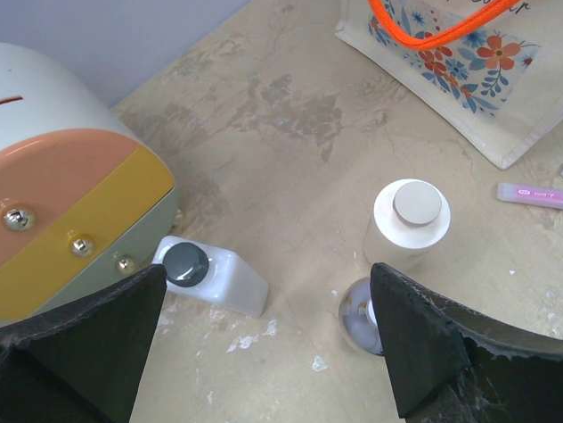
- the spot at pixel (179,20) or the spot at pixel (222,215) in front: The spot at pixel (222,215).
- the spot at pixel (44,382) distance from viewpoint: 3 inches.
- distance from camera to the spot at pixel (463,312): 4 inches.
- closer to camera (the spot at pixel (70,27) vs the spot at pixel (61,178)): The spot at pixel (61,178).
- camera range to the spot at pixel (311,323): 16 inches.
